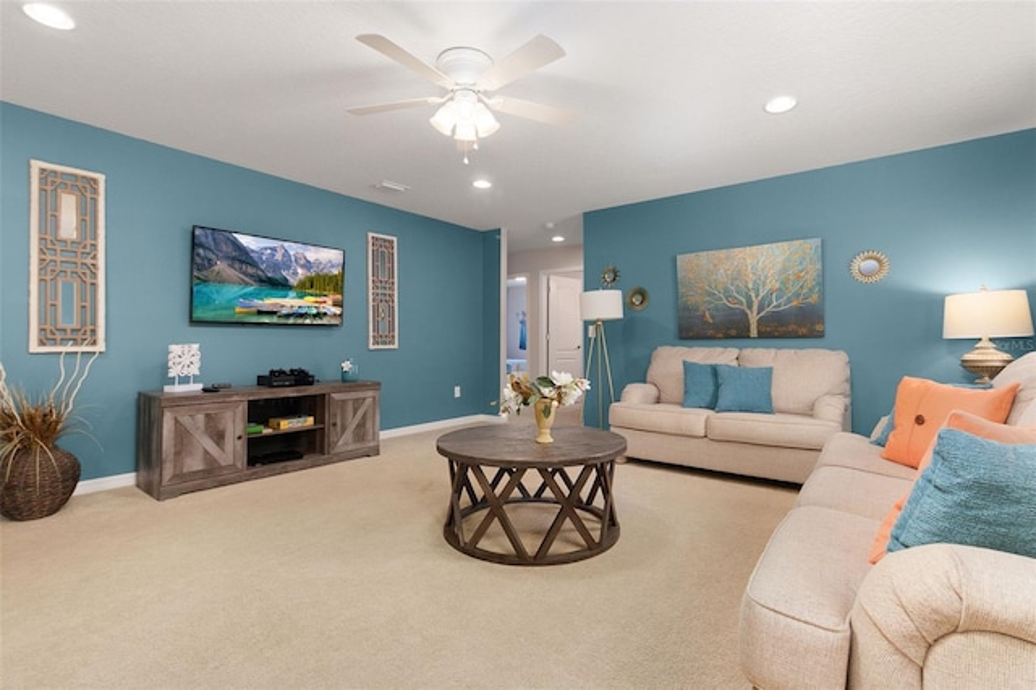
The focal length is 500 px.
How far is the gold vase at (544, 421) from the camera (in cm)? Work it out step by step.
Opposite edges: (546, 398), (541, 443)
Physical size ≈ 23.3 cm
Apparent size = √((546 - 541)² + (443 - 398)²) = 45 px
Distance from the camera = focal length · physical size / apparent size = 500 · 23.3 / 45 = 258.9 cm
